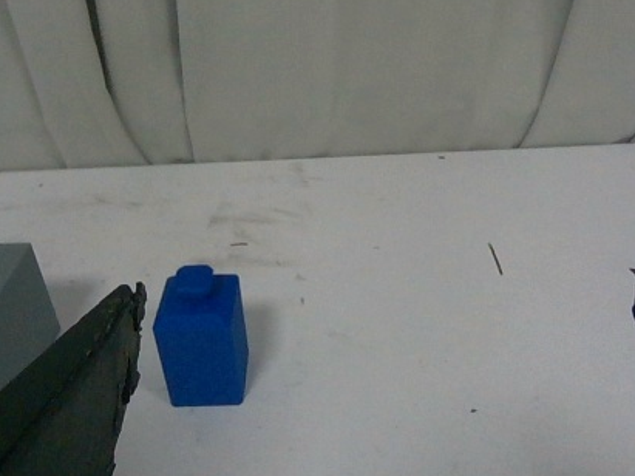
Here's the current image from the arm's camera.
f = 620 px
How wide must the gripper open to fit around the block at (x=200, y=328)? Answer in cm. Round it. Answer in JSON.
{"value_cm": 5}
What depth does the camera see the block at (x=200, y=328) at? Answer in cm. Round it. Answer in JSON.
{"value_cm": 34}
